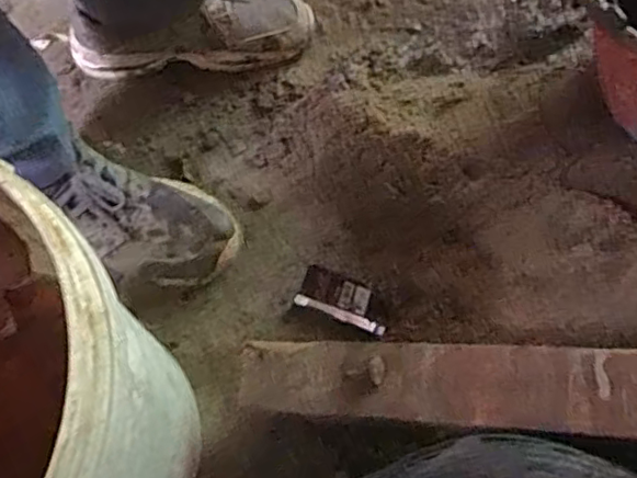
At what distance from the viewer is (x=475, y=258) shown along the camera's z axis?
25.29 inches

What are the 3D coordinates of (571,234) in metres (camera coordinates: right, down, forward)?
(0.241, -0.005, 0.601)

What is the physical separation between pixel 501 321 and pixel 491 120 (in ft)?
0.801

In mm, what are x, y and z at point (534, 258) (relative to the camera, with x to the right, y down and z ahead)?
(208, 19, 611)

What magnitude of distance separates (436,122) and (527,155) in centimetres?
10.9

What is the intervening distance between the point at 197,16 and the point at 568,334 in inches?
19.89

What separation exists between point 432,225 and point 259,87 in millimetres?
281

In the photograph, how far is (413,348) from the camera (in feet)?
1.658

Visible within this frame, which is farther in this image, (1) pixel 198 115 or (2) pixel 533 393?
(1) pixel 198 115

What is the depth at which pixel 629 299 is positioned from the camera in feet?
1.801

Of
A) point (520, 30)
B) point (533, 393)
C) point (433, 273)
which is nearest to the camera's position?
point (533, 393)

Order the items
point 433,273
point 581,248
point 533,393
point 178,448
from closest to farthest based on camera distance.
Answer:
point 533,393
point 178,448
point 581,248
point 433,273

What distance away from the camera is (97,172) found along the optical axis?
0.643 meters

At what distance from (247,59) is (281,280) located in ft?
0.916

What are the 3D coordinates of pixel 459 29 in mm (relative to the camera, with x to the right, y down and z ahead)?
(176, -262, 795)

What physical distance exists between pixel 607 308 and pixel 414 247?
0.665ft

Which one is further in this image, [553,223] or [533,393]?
[553,223]

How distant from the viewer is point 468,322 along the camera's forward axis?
637 millimetres

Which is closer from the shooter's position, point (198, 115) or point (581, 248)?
point (581, 248)

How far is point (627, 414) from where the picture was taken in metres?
0.423

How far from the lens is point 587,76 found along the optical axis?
2.415 ft

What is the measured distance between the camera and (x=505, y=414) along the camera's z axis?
463mm

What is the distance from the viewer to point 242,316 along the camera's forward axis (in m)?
0.687
